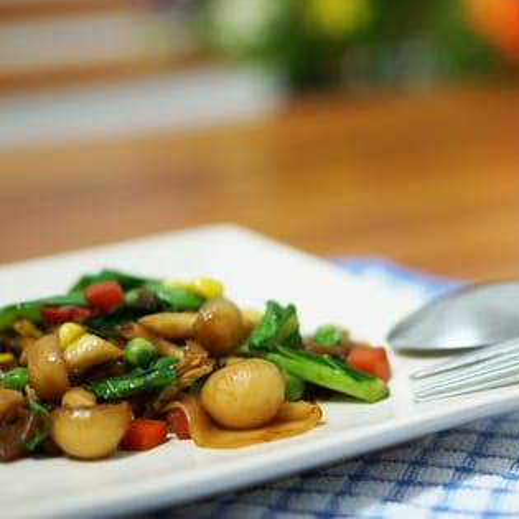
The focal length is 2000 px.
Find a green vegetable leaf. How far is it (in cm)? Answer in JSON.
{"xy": [328, 373], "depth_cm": 65.1}
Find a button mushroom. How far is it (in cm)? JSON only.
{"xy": [244, 394], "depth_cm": 61.5}
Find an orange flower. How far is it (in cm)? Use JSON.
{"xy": [509, 18], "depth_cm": 147.3}
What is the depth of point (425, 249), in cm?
96.0
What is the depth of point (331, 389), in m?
0.657
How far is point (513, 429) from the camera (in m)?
0.658
